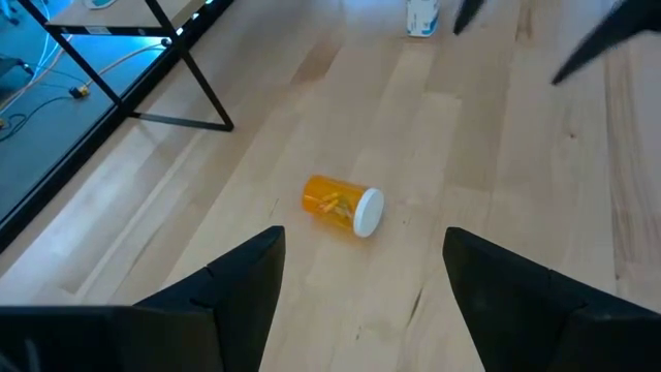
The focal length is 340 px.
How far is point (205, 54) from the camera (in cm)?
57.6
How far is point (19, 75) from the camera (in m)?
2.763
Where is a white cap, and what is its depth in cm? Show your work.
Location: (373, 200)
Edge pixels: (361, 237), (375, 188)
Apparent span = sqrt((375 - 361)^2 + (237 - 188)^2) = 51 px
Actual span ≈ 4.5 cm
Depth = focal length * actual span / apparent span = 340 * 4.5 / 51 = 30.0 cm
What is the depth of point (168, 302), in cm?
6.2
